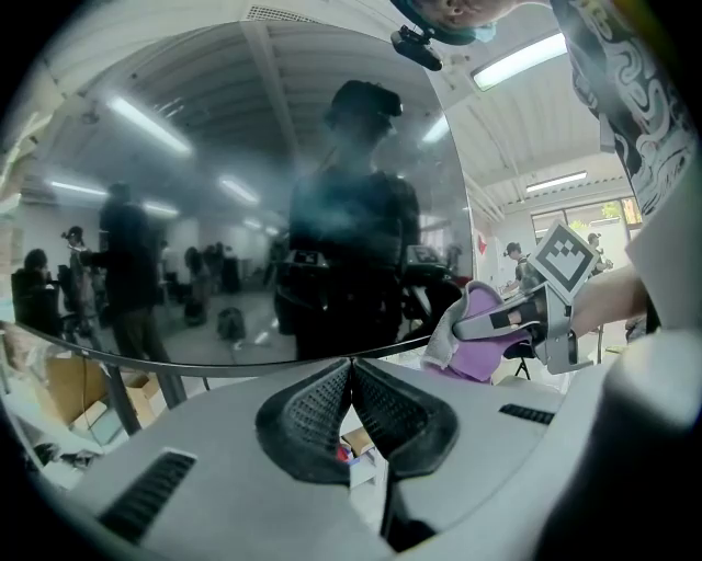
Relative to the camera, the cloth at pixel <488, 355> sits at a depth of 15.5 cm.
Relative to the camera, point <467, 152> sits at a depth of 194.4 cm.
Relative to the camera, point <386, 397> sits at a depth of 7.2 cm.
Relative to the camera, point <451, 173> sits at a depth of 25.8 cm.
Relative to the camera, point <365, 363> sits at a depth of 9.5 cm.
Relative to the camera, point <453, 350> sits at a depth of 17.6 cm.
